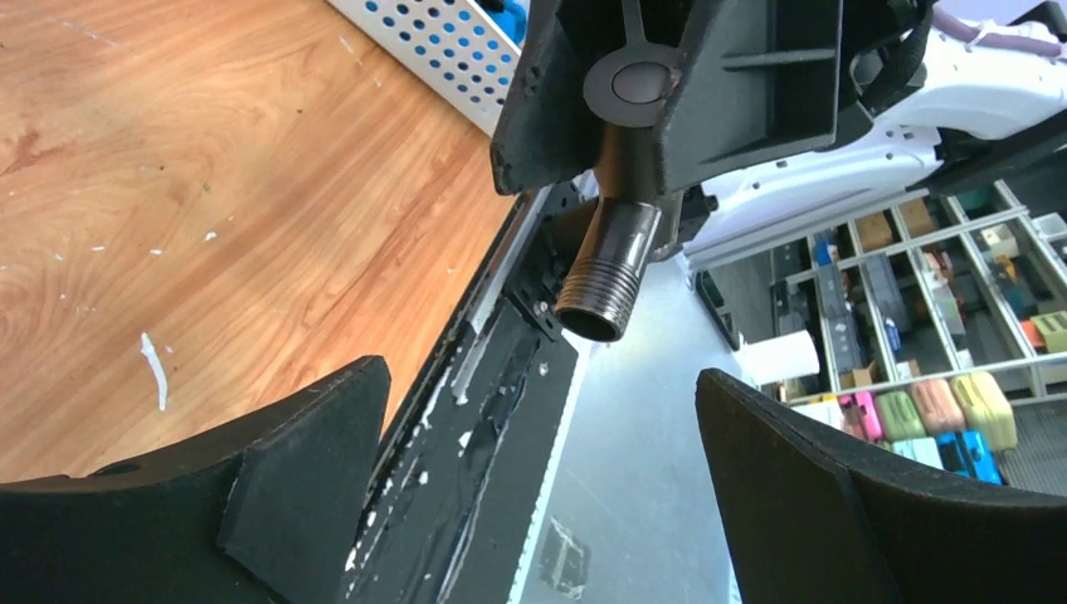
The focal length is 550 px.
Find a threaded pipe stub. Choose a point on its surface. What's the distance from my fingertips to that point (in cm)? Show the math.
Where the fingertips would meet: pixel (540, 375), depth ≈ 14.9 cm
Threaded pipe stub: pixel (617, 264), depth ≈ 13.5 cm
Forward = object depth − fingertip depth = 13.5 − 14.9 = -1.4 cm
Right of the fingertips ≈ 1.9 cm
Down from the fingertips ≈ -2.9 cm
Distance = √(forward² + right² + down²) = √((-1.4)² + 1.9² + (-2.9)²) = 3.7 cm
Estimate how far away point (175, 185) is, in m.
0.259
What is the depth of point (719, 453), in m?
0.126
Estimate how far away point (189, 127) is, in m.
0.273
